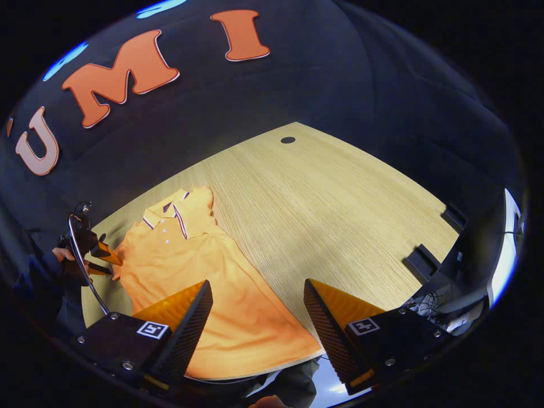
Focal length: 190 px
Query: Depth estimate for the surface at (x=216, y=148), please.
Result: 652 millimetres
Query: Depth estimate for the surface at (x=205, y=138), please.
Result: 596 millimetres
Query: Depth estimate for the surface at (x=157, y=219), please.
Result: 454 millimetres
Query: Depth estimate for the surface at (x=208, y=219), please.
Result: 399 millimetres
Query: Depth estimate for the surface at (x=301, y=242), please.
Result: 335 millimetres
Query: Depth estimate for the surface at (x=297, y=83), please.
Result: 562 millimetres
